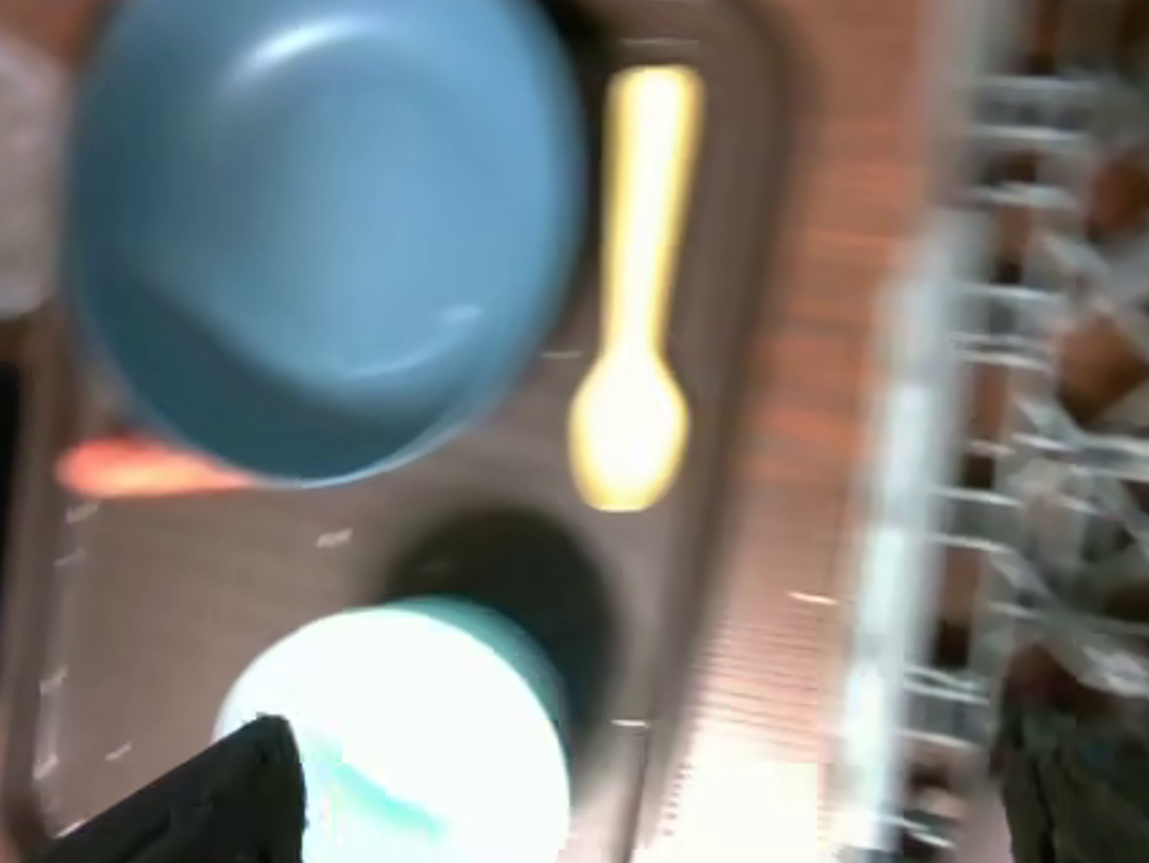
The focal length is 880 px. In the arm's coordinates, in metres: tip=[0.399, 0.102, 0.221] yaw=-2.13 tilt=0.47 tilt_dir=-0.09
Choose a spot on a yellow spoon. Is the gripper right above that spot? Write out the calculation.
Yellow spoon: pixel (629, 405)
Where the gripper would land: (782, 558)
Gap right in the image ≈ -0.055 m
Gap up in the image ≈ 0.055 m
Image right, in the arm's axes = (cos(yaw), sin(yaw)) = (cos(-2.13), sin(-2.13)) = (-0.531, -0.848)
Image up, in the arm's axes = (-sin(yaw), cos(yaw)) = (0.848, -0.531)
Move = gap right · image right + gap up · image up = -0.055 · (-0.531, -0.848) + 0.055 · (0.848, -0.531) = (0.076, 0.017) m
Target = tip + move = (0.399, 0.102) + (0.076, 0.017) = (0.475, 0.119) m
Distance to move = √(0.076² + 0.017²) = 0.078 m
Lined up (within 0.02 m)? 0.078 ≥ 0.02, so no
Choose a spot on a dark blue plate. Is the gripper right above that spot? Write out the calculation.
Dark blue plate: pixel (330, 138)
Where the gripper would land: (782, 558)
Gap right in the image ≈ -0.178 m
Gap up in the image ≈ 0.162 m
Image right, in the arm's axes = (cos(yaw), sin(yaw)) = (cos(-2.13), sin(-2.13)) = (-0.531, -0.848)
Image up, in the arm's axes = (-sin(yaw), cos(yaw)) = (0.848, -0.531)
Move = gap right · image right + gap up · image up = -0.178 · (-0.531, -0.848) + 0.162 · (0.848, -0.531) = (0.232, 0.065) m
Target = tip + move = (0.399, 0.102) + (0.232, 0.065) = (0.631, 0.167) m
Distance to move = √(0.232² + 0.065²) = 0.241 m
Lined up (within 0.02 m)? 0.241 ≥ 0.02, so no
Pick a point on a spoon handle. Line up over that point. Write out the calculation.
Spoon handle: pixel (654, 95)
Where the gripper would land: (782, 558)
Gap right in the image ≈ -0.047 m
Gap up in the image ≈ 0.167 m
Image right, in the arm's axes = (cos(yaw), sin(yaw)) = (cos(-2.13), sin(-2.13)) = (-0.531, -0.848)
Image up, in the arm's axes = (-sin(yaw), cos(yaw)) = (0.848, -0.531)
Move = gap right · image right + gap up · image up = -0.047 · (-0.531, -0.848) + 0.167 · (0.848, -0.531) = (0.167, -0.049) m
Target = tip + move = (0.399, 0.102) + (0.167, -0.049) = (0.566, 0.053) m
Distance to move = √(0.167² + (-0.049)²) = 0.174 m
Lined up before moving (within 0.02 m)? 0.174 ≥ 0.02, so no
